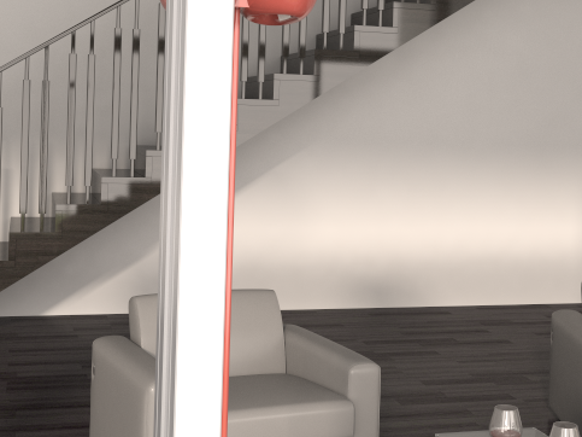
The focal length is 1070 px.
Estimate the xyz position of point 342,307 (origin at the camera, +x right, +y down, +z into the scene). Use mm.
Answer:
(409, 688, 8415)

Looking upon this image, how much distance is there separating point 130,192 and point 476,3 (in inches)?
130

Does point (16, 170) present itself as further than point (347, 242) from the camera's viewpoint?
No

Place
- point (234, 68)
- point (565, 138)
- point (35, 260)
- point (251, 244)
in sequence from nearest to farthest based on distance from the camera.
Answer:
1. point (234, 68)
2. point (35, 260)
3. point (251, 244)
4. point (565, 138)

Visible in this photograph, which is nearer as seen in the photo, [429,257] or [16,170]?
[16,170]

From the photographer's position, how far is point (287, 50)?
710 centimetres

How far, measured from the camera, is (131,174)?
6951mm

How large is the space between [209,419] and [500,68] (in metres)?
7.63

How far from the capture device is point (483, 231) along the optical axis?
340 inches

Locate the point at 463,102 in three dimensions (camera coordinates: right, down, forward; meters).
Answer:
(1.39, -0.93, 8.48)

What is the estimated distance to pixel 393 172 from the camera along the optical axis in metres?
8.41

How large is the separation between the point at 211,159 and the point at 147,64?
22.3ft

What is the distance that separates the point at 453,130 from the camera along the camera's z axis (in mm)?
8489

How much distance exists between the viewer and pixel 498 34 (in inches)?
335

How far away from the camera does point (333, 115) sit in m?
8.24

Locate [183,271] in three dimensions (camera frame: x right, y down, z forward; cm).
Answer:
(-12, 6, 124)

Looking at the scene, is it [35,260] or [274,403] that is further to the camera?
[35,260]

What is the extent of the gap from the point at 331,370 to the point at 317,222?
4.04m

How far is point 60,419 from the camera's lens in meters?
5.28

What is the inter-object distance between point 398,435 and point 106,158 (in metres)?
3.63

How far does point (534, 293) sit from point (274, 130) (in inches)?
102

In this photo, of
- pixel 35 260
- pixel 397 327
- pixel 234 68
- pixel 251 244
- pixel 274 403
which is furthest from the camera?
pixel 251 244

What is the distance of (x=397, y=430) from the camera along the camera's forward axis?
17.0 ft
